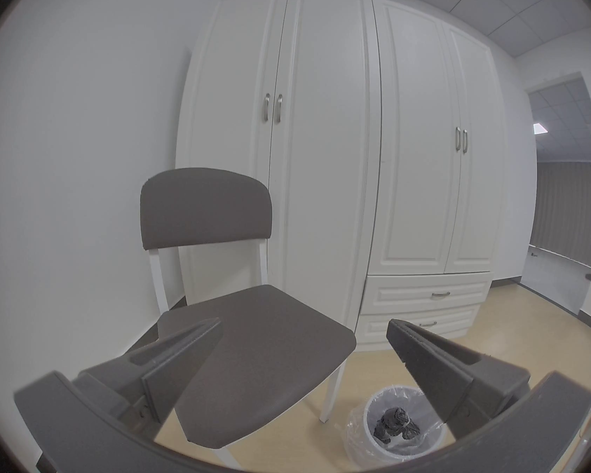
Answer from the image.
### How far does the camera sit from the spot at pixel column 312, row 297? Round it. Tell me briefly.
0.73 m.

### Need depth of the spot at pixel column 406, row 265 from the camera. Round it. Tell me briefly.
That's 0.68 m.

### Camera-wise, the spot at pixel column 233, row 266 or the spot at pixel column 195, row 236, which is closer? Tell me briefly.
The spot at pixel column 195, row 236 sits closer.

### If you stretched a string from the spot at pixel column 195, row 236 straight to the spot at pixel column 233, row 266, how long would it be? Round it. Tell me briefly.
0.29 m

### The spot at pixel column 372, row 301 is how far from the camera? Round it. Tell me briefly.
Looks like 0.71 m.

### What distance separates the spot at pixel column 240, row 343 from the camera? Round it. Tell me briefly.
0.34 m.

